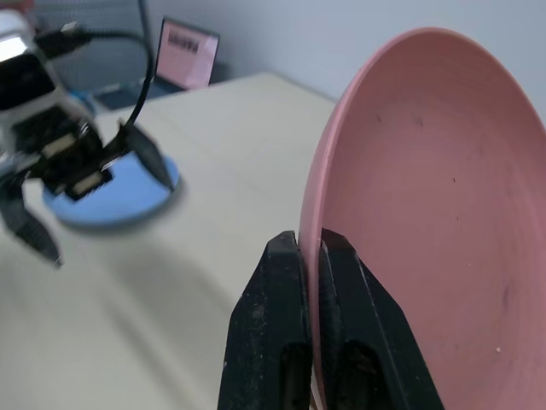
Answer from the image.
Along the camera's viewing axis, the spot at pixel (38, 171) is 0.215 m out.
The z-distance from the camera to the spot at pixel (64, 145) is 0.214 m.
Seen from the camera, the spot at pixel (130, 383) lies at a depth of 0.293 m.
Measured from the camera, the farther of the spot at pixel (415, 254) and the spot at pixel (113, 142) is the spot at pixel (113, 142).
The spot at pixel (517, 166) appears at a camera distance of 0.170 m.
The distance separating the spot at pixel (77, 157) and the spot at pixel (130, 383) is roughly 0.199 m.
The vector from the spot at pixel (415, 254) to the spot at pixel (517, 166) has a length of 0.088 m.
